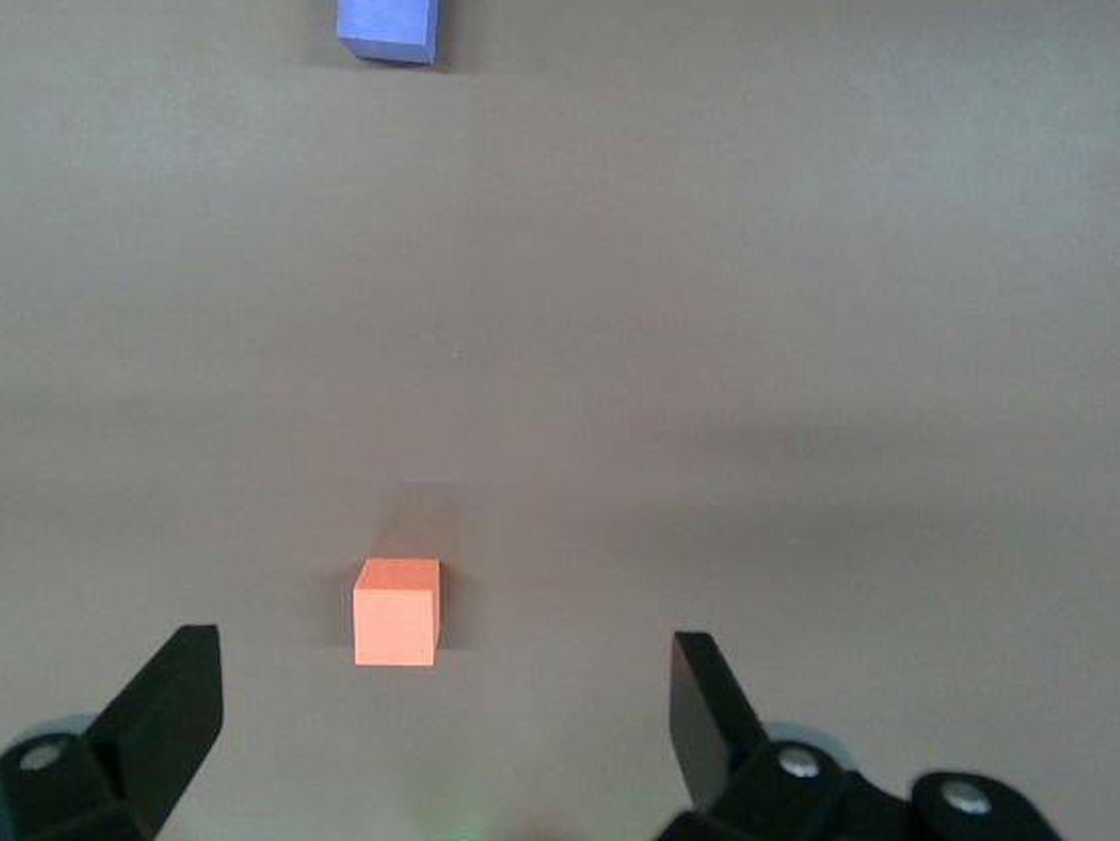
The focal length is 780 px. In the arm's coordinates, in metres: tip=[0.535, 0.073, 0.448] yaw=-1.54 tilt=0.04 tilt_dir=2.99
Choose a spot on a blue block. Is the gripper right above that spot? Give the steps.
Blue block: at (386, 20)
Where the gripper would land: (488, 353)
Error right in the picture ≈ -0.062 m
Error up in the picture ≈ 0.230 m
Picture right, in the arm's axes = (cos(yaw), sin(yaw)) = (cos(-1.54), sin(-1.54)) = (0.031, -1.000)
Picture up, in the arm's axes = (-sin(yaw), cos(yaw)) = (1.000, 0.031)
Move = error right · picture right + error up · picture up = -0.062 · (0.031, -1.000) + 0.230 · (1.000, 0.031) = (0.228, 0.069) m
Target = tip + move = (0.535, 0.073) + (0.228, 0.069) = (0.763, 0.142) m
Length of the move = √(0.228² + 0.069²) = 0.238 m
Lined up (within 0.02 m)? 0.238 ≥ 0.02, so no
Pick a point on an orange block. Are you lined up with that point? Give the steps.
Orange block: at (400, 590)
Where the gripper would land: (488, 353)
Error right in the picture ≈ -0.069 m
Error up in the picture ≈ -0.174 m
Picture right, in the arm's axes = (cos(yaw), sin(yaw)) = (cos(-1.54), sin(-1.54)) = (0.031, -1.000)
Picture up, in the arm's axes = (-sin(yaw), cos(yaw)) = (1.000, 0.031)
Move = error right · picture right + error up · picture up = -0.069 · (0.031, -1.000) + (-0.174) · (1.000, 0.031) = (-0.176, 0.064) m
Target = tip + move = (0.535, 0.073) + (-0.176, 0.064) = (0.359, 0.137) m
Length of the move = √((-0.176)² + 0.064²) = 0.187 m
Lined up (within 0.02 m)? 0.187 ≥ 0.02, so no
